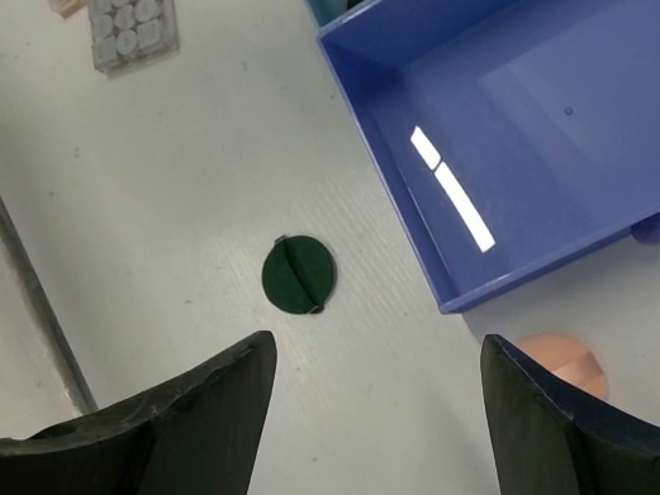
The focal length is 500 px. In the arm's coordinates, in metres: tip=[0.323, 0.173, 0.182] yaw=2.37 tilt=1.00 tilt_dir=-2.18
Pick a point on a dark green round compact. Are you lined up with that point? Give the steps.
Dark green round compact: pixel (298, 269)
Going straight down, the gripper lands at: (451, 340)
Error right in the picture ~ -0.103 m
Error up in the picture ~ 0.047 m
Picture right, in the arm's axes = (cos(yaw), sin(yaw)) = (cos(2.37), sin(2.37)) = (-0.717, 0.697)
Picture up, in the arm's axes = (-sin(yaw), cos(yaw)) = (-0.697, -0.717)
Move = error right * picture right + error up * picture up = -0.103 * (-0.717, 0.697) + 0.047 * (-0.697, -0.717) = (0.041, -0.105) m
New position = tip + move = (0.323, 0.173) + (0.041, -0.105) = (0.364, 0.068) m
Distance to move = sqrt(0.041**2 + (-0.105)**2) = 0.113 m
Lined up (within 0.02 m)? 0.113 >= 0.02, so no
